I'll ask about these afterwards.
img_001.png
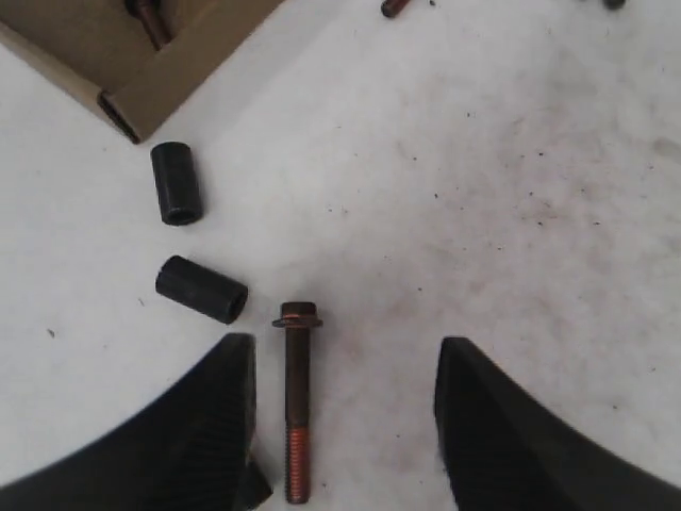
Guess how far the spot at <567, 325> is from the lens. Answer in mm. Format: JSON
{"value_mm": 215}

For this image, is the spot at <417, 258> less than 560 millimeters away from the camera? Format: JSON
{"value": true}

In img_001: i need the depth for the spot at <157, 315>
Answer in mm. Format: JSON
{"value_mm": 224}

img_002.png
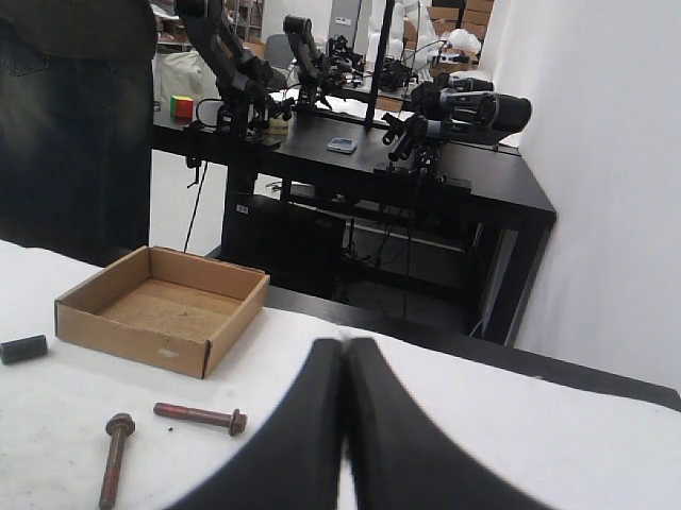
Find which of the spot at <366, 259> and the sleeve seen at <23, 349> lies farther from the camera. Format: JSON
{"value": "spot at <366, 259>"}

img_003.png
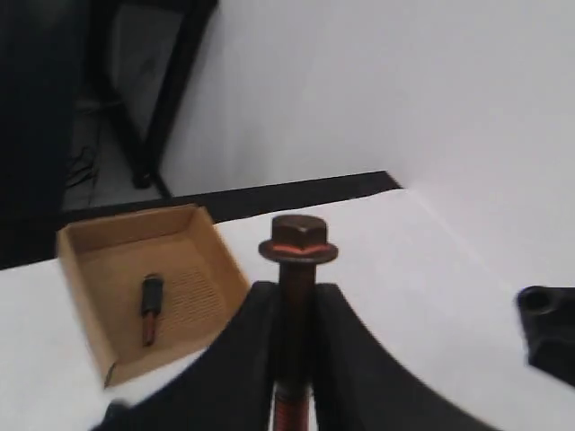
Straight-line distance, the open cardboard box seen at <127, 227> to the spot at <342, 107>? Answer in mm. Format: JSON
{"value_mm": 613}

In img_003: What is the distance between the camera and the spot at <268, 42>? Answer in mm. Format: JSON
{"value_mm": 1128}

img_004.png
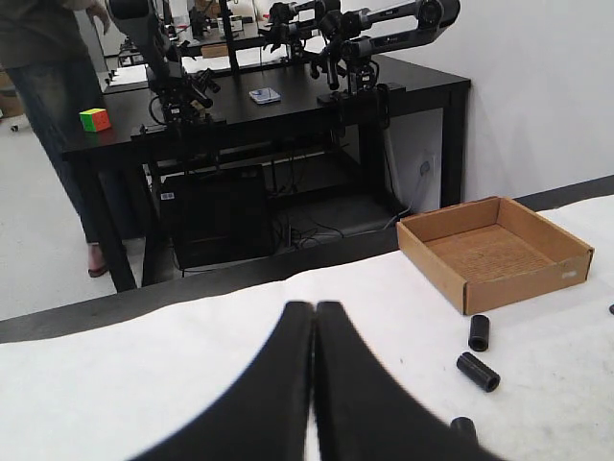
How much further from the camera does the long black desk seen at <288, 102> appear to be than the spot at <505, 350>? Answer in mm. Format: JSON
{"value_mm": 1038}

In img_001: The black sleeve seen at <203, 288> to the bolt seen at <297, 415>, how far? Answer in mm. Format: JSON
{"value_mm": 62}

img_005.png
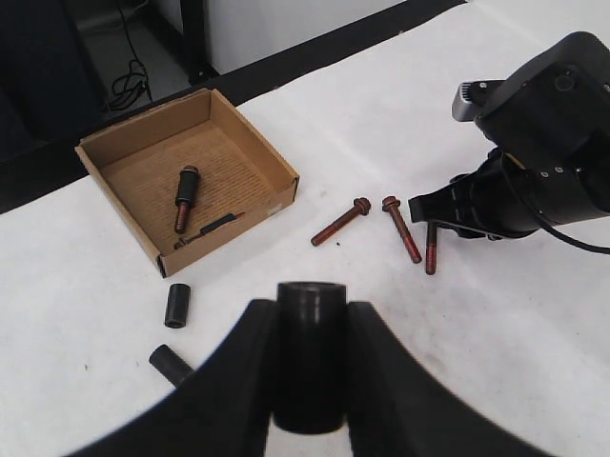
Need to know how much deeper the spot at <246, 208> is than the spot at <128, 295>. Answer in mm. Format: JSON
{"value_mm": 62}

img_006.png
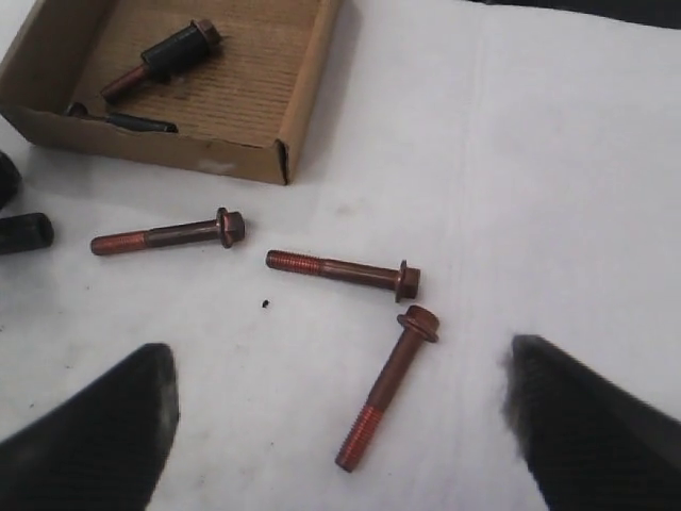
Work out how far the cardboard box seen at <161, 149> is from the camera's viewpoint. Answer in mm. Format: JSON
{"value_mm": 263}

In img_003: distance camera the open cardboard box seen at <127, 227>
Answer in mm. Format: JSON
{"value_mm": 484}

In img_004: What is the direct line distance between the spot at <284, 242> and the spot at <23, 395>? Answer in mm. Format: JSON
{"value_mm": 1659}

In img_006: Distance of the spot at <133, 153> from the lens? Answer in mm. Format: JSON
{"value_mm": 274}

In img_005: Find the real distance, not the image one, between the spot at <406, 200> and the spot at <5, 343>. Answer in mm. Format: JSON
{"value_mm": 385}

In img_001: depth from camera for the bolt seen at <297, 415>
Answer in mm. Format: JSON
{"value_mm": 200}

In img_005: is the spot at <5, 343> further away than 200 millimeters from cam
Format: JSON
{"value": true}

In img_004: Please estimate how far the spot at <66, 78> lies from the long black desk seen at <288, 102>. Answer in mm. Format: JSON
{"value_mm": 841}

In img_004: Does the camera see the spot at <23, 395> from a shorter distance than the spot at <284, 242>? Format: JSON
{"value": true}

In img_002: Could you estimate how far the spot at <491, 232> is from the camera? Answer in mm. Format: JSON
{"value_mm": 2123}

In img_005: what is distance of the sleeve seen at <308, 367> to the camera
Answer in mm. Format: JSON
{"value_mm": 107}

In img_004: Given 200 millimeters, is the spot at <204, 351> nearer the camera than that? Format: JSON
{"value": false}

